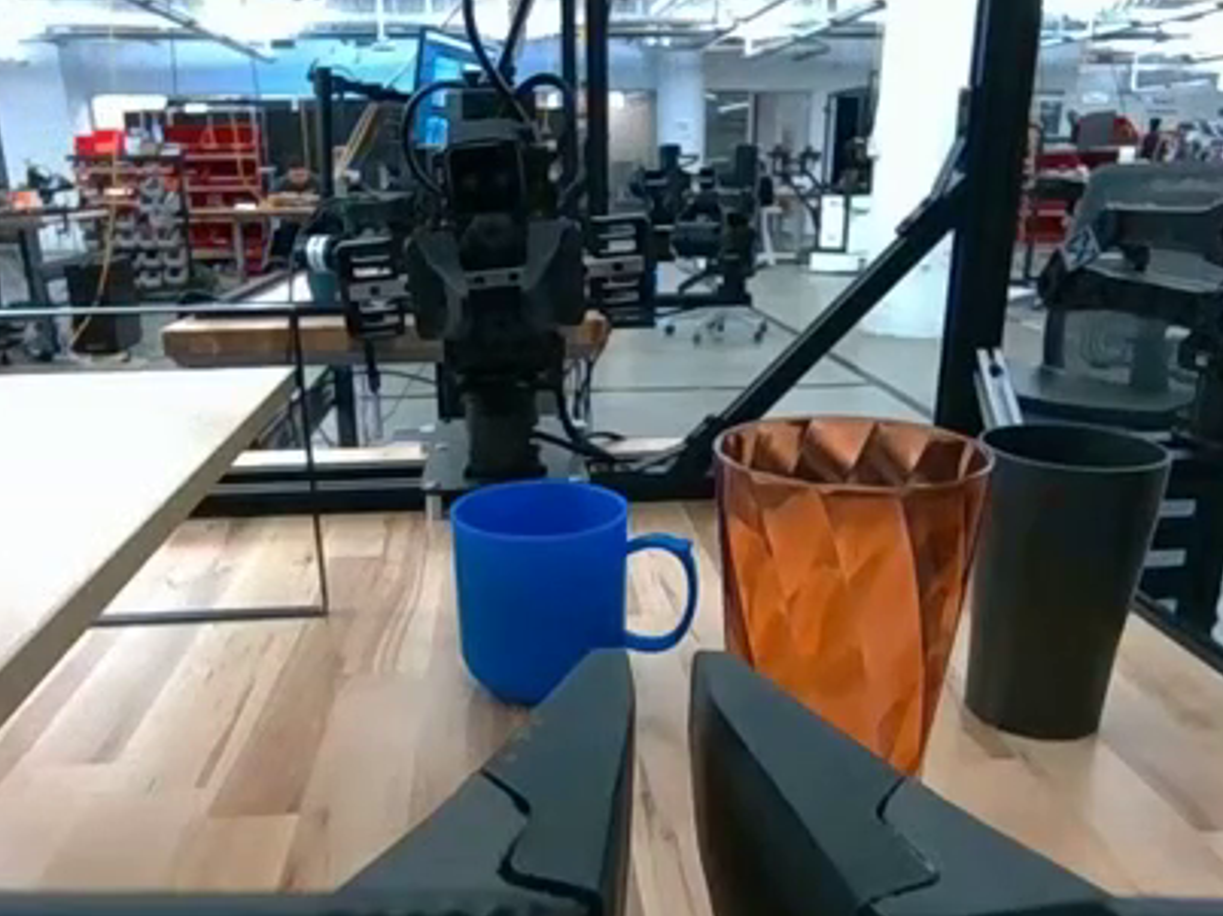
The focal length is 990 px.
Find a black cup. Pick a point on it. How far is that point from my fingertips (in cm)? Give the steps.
Where the fingertips would meet: pixel (676, 701), depth ~ 11.0 cm
Black cup: pixel (1075, 476), depth ~ 42.8 cm
Forward = object depth - fingertip depth = 42.8 - 11.0 = 31.8 cm
Right of the fingertips ~ 20.4 cm
Down from the fingertips ~ -4.2 cm
Straight-line distance = sqrt(forward**2 + right**2 + down**2) = sqrt(31.8**2 + 20.4**2 + (-4.2)**2) = 38.0 cm
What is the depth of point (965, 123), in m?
0.724
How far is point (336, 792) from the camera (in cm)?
43.0
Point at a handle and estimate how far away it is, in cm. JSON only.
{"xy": [676, 546], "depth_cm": 48.7}
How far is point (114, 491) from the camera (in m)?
0.340
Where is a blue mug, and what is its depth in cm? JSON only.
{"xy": [549, 549], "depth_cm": 45.6}
